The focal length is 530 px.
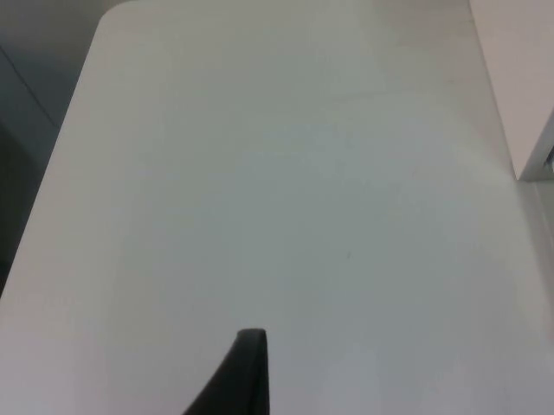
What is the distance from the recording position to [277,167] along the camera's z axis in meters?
0.514

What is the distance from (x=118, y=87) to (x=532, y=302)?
1.531 ft

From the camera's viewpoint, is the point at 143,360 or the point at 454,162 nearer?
the point at 143,360

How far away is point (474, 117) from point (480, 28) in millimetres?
121

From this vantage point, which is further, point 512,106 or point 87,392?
point 512,106

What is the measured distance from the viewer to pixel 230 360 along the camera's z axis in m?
0.101

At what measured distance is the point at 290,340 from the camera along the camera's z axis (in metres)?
0.419

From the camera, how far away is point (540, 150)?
439 millimetres

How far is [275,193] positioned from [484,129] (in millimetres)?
211

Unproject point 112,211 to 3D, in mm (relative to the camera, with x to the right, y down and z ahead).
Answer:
(-159, -5, 503)

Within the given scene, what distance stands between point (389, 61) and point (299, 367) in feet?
1.137

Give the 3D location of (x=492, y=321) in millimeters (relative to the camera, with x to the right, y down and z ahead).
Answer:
(164, 81, 413)

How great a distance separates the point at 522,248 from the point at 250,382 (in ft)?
1.338

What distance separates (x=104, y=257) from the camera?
477 millimetres

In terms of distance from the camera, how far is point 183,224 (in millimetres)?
488

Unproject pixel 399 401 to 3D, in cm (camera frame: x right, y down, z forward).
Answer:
(8.6, 13.4, 38.7)

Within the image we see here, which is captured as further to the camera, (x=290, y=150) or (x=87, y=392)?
(x=290, y=150)

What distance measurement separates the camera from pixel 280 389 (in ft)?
1.310

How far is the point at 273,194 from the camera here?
1.633ft

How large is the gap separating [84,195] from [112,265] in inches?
3.49

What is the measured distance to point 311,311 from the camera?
1.413 ft
